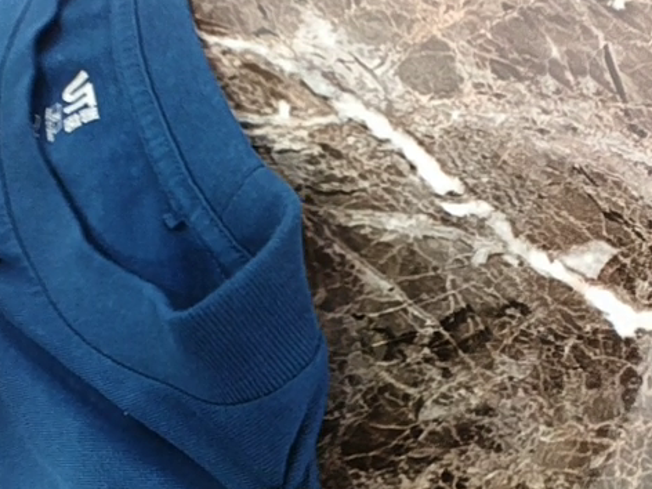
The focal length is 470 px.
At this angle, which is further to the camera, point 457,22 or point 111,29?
point 111,29

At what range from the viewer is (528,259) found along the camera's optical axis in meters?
0.102

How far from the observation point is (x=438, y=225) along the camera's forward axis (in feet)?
0.351

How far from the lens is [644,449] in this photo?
89 mm

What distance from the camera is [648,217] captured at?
9.6 centimetres

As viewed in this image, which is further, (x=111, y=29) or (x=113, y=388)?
(x=111, y=29)

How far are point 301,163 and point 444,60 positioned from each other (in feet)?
0.148

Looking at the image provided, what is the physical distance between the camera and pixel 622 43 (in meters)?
0.102

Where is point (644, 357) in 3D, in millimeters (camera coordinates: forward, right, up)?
(93, 76, -25)

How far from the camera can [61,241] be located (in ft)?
0.402

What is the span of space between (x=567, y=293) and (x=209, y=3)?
0.126 meters

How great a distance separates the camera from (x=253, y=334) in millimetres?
96

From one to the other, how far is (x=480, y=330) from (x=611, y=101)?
0.067 meters

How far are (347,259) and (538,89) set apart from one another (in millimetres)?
64

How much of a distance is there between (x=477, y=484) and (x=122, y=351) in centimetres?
9.3

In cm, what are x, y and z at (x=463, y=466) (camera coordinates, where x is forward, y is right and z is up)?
(9.8, 3.3, -5.1)

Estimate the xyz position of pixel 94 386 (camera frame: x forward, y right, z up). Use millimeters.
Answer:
(111, -61, -37)

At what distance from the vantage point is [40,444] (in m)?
0.106

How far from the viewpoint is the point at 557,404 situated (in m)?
0.096

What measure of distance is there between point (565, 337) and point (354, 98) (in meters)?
0.076

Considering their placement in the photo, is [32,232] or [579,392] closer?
[579,392]
